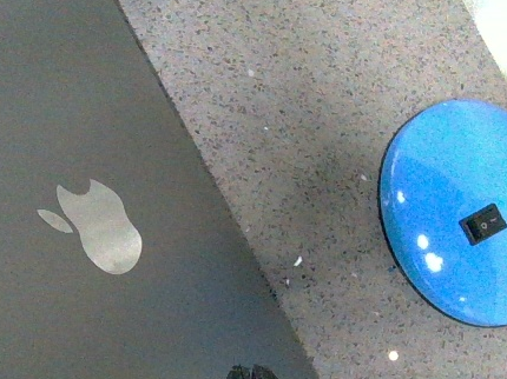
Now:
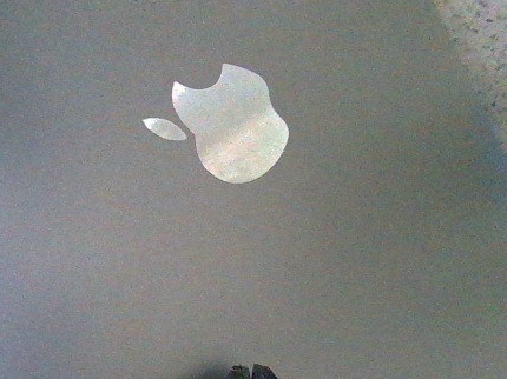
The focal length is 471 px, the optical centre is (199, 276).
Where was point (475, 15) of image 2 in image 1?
[246, 169]
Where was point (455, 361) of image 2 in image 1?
out of view
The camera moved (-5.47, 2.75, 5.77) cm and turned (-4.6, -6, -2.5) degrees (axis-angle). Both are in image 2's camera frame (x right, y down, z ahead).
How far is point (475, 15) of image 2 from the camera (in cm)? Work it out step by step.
In image 1: (246, 169)
Lens distortion: small
Without the rotation = (246, 169) rotated by (4.6, 6, 2.5) degrees = (304, 130)
Shift in x = 304 - 475 = -171 px
Pixels from centre = 304 - 199 = 105 px
Depth = (focal length * move right - pixels from centre * move ahead) / shift = (471 * (-5.47) - 105 * 5.77) / (-171) = (-2576.37 - 605.85) / (-171) = -3182.22 / (-171) = 18.6 cm
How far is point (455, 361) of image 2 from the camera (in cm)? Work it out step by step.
In image 1: out of view, so can't triangulate
Estimated depth ≈ 13.7 cm
